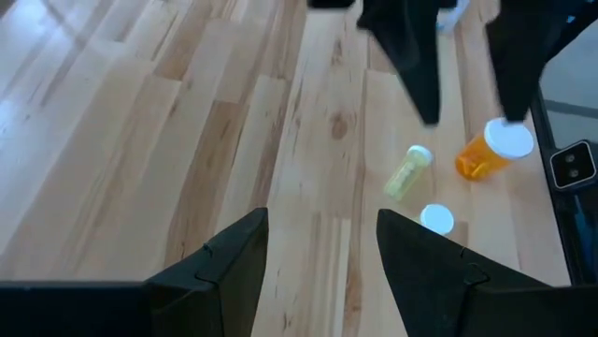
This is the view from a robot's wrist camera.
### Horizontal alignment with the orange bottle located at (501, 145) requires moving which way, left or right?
right

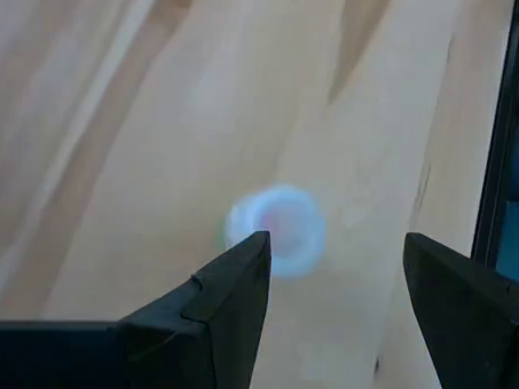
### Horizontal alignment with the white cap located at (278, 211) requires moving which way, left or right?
left

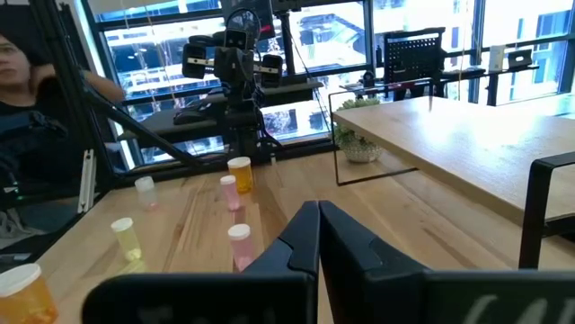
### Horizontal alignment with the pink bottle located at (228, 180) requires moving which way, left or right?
left

